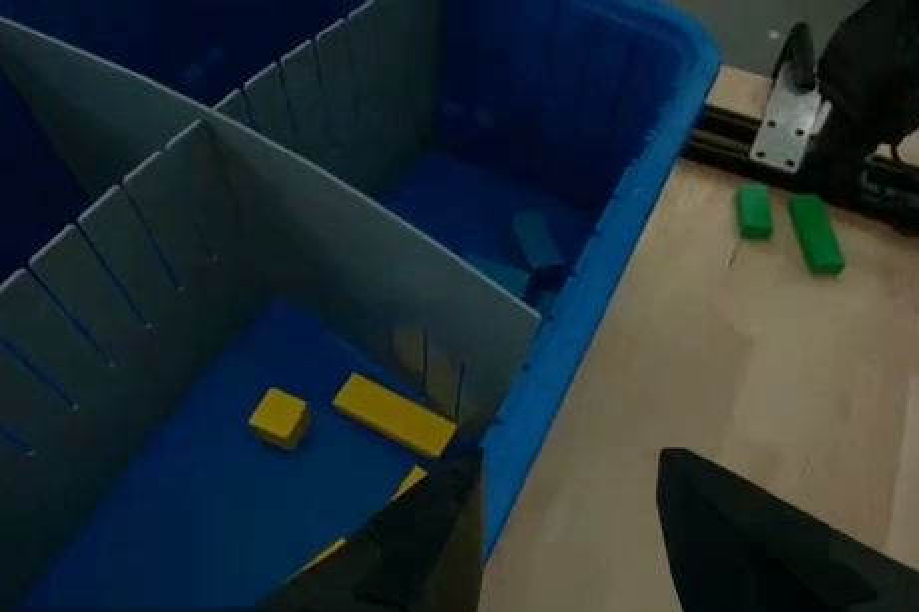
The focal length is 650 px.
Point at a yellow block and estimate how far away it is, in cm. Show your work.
Position in the image: (365, 399)
Edges: (342, 389), (446, 443)
Apparent span = sqrt((446 - 342)^2 + (443 - 389)^2) = 117 px
Actual span: about 8.8 cm
Depth = focal length * actual span / apparent span = 650 * 8.8 / 117 = 48.9 cm
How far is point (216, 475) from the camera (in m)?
0.447
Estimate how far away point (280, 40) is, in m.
0.616
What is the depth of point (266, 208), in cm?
41.2
